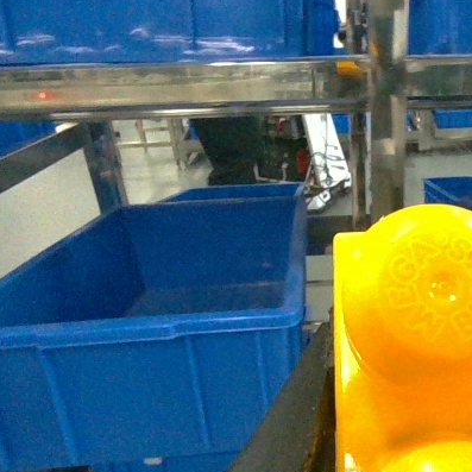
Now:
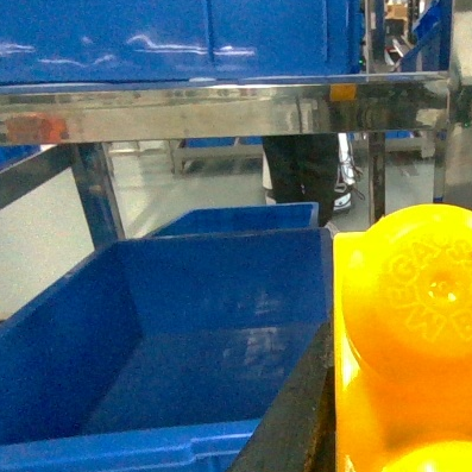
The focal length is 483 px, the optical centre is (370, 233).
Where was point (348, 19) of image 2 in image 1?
[303, 13]
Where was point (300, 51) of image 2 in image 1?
[264, 39]
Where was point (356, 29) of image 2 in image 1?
[310, 22]
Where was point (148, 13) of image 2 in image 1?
[145, 10]
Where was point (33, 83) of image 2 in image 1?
[57, 64]
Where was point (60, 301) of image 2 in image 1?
[76, 247]
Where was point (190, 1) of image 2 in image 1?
[177, 0]
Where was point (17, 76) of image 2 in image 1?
[45, 59]
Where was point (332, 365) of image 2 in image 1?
on the gripper
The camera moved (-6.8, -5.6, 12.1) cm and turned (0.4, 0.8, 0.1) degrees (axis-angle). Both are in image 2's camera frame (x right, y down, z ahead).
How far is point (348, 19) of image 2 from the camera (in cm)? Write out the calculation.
In image 1: (303, 13)
Lens distortion: small
With the camera's turn undone = (303, 13) rotated by (-0.4, -0.8, -0.1) degrees = (296, 17)
Disparity in x = 296 - 348 = -52 px
Pixels from centre = 296 - 370 = -74 px
Depth = (focal length × move right - pixels from centre × move ahead) / disparity = (483 × (-6.8) - (-74) × 12.1) / (-52) = (-3284.4 - (-895.4)) / (-52) = -2389 / (-52) = 45.9 cm
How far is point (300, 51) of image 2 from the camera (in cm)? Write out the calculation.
In image 1: (264, 39)
Lens distortion: small
With the camera's turn undone = (264, 39) rotated by (-0.4, -0.8, -0.1) degrees = (257, 42)
Disparity in x = 257 - 300 = -43 px
Pixels from centre = 257 - 370 = -113 px
Depth = (focal length × move right - pixels from centre × move ahead) / disparity = (483 × (-6.8) - (-113) × 12.1) / (-43) = (-3284.4 - (-1367.3)) / (-43) = -1917.1 / (-43) = 44.6 cm
